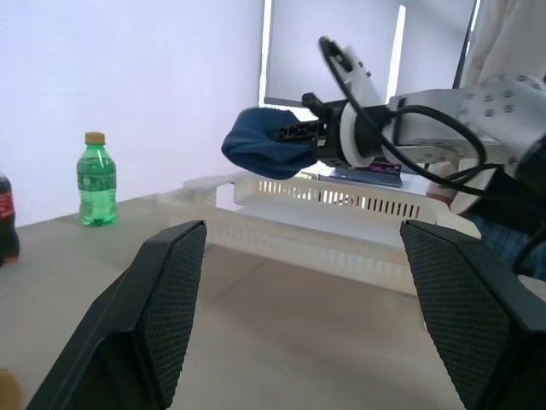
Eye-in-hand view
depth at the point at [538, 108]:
23.4 centimeters
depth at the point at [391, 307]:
38.9 centimeters
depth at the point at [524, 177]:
25.2 centimeters
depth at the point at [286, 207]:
59.7 centimeters
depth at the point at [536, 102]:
23.5 centimeters
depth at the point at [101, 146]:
54.7 centimeters
